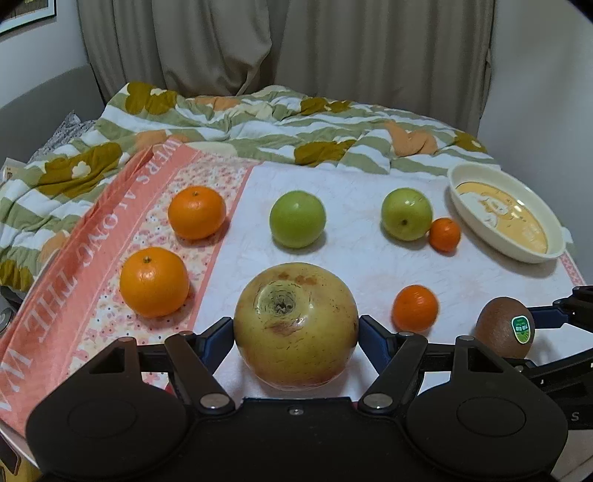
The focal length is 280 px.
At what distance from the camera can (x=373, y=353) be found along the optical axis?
0.396 ft

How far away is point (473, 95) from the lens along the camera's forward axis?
40.35 inches

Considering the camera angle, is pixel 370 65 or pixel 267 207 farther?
pixel 370 65

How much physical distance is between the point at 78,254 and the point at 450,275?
15.39 inches

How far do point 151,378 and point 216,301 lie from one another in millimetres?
85

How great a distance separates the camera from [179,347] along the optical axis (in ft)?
0.300

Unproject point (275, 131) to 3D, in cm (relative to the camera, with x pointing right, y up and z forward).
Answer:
(-6.6, 40.7, 82.1)

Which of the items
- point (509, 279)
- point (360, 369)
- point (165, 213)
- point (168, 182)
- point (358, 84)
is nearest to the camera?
point (360, 369)

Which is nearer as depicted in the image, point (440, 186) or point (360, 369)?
point (360, 369)

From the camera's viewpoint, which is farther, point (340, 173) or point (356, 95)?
point (356, 95)

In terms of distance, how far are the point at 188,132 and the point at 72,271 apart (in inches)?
29.60

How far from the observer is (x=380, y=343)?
0.113 meters

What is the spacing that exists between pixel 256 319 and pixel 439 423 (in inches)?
3.66

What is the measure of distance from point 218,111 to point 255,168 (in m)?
0.753

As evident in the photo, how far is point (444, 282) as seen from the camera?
239 millimetres

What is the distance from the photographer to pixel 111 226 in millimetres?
282

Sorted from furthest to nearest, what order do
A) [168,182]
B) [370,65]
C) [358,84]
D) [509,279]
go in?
[358,84]
[370,65]
[168,182]
[509,279]

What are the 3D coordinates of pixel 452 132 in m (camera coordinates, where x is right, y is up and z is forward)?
(0.659, 0.534, 0.946)

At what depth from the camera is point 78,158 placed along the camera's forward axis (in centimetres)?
68.9

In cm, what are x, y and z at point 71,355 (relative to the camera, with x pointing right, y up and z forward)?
(-20.0, -8.6, 17.4)

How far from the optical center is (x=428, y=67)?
1053mm

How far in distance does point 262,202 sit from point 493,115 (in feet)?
4.389

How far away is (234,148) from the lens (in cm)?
72.2
